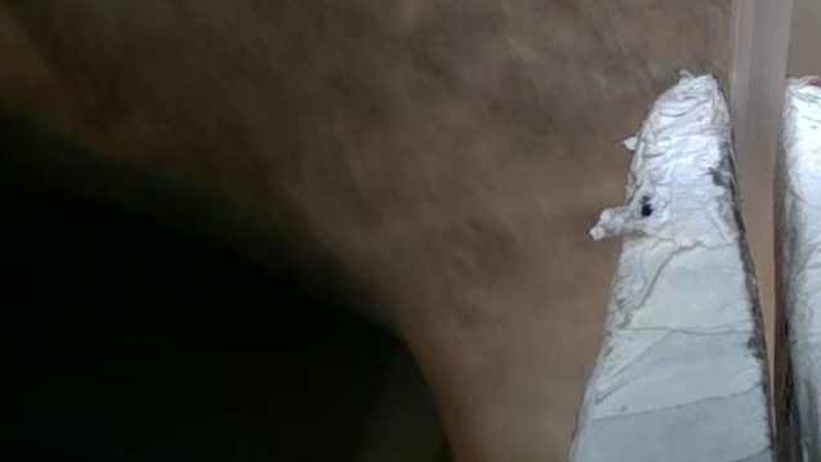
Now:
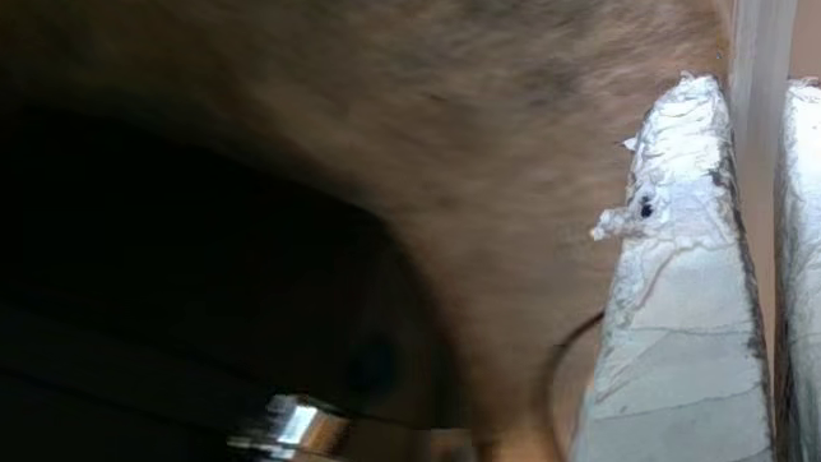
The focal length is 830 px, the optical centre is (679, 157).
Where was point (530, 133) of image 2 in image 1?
[570, 270]
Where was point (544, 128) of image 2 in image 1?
[586, 267]
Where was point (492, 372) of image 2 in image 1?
out of view
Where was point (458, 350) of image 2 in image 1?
[458, 455]
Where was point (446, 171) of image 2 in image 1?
[475, 293]
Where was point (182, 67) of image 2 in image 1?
[216, 161]
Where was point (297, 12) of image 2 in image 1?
[345, 126]
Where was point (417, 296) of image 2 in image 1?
[424, 423]
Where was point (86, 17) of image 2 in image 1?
[124, 102]
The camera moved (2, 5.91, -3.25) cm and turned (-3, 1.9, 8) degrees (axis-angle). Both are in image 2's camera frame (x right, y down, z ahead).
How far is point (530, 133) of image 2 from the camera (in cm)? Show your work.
Same point in image 1: (570, 270)
Lens distortion: small
Without the rotation = (570, 270) rotated by (3, -1.9, -8) degrees = (556, 242)
Parallax in y = 242 - 133 = 109 px
Pixels from centre = 242 - 157 = 85 px
Depth = (focal length * move down - pixels from centre * move ahead) / parallax = (830 * 5.91 - 85 * (-3.25)) / 109 = (4905.3 - (-276.25)) / 109 = 5181.55 / 109 = 47.5 cm
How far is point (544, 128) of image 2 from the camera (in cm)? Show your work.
Same point in image 1: (586, 267)
Lens distortion: small
Without the rotation = (586, 267) rotated by (3, -1.9, -8) degrees = (572, 237)
Parallax in y = 237 - 128 = 109 px
Pixels from centre = 237 - 157 = 80 px
Depth = (focal length * move down - pixels from centre * move ahead) / parallax = (830 * 5.91 - 80 * (-3.25)) / 109 = (4905.3 - (-260)) / 109 = 5165.3 / 109 = 47.4 cm
